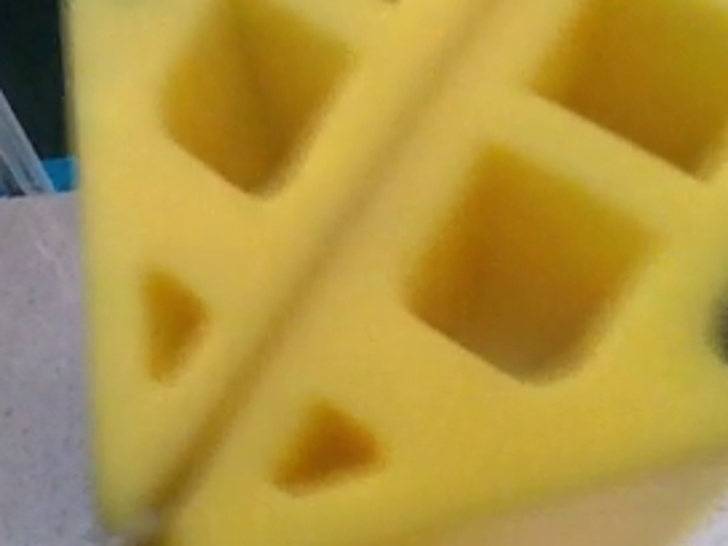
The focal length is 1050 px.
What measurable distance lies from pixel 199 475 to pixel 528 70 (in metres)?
0.03

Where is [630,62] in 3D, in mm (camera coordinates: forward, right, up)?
(59, 14, 11)

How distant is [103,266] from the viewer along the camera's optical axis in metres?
0.06

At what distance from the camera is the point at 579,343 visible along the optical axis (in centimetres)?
6.4

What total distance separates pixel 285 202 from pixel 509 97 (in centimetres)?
1.3

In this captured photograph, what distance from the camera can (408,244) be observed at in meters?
0.06

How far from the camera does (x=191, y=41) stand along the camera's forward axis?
0.06 metres

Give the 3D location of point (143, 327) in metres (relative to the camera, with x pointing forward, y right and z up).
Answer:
(0.059, -0.013, -0.003)

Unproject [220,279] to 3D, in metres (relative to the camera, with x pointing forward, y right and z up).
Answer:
(0.058, -0.008, 0.000)

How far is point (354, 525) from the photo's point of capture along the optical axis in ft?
0.18

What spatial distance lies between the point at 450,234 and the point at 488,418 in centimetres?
1.1

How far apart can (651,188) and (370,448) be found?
0.02 metres

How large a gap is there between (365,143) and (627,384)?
0.02 m

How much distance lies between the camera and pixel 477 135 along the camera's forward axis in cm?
5.6

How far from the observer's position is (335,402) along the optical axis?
0.06 m

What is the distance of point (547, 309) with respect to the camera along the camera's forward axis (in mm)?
64

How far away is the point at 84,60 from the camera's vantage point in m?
0.06
